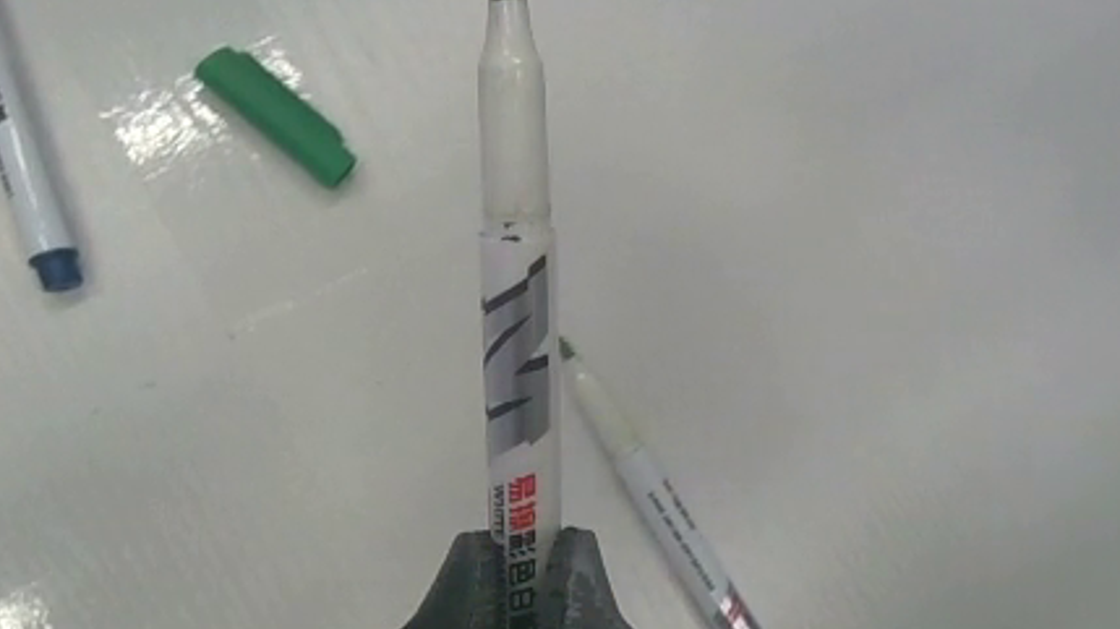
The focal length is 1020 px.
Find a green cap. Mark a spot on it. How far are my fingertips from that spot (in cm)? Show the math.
Where the fingertips would meet: pixel (531, 553), depth: about 14.8 cm
Green cap: pixel (278, 116), depth: about 24.5 cm
Forward = object depth - fingertip depth = 24.5 - 14.8 = 9.7 cm
Right of the fingertips: about -6.7 cm
Down from the fingertips: about -8.9 cm
Straight-line distance = sqrt(forward^2 + right^2 + down^2) = sqrt(9.7^2 + (-6.7)^2 + (-8.9)^2) = 14.8 cm
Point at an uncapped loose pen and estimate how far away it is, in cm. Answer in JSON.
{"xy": [685, 557], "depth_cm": 26.6}
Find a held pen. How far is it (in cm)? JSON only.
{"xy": [513, 244], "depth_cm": 12.4}
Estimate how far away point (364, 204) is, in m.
0.26
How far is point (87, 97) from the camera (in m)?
0.24
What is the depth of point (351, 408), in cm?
25.0
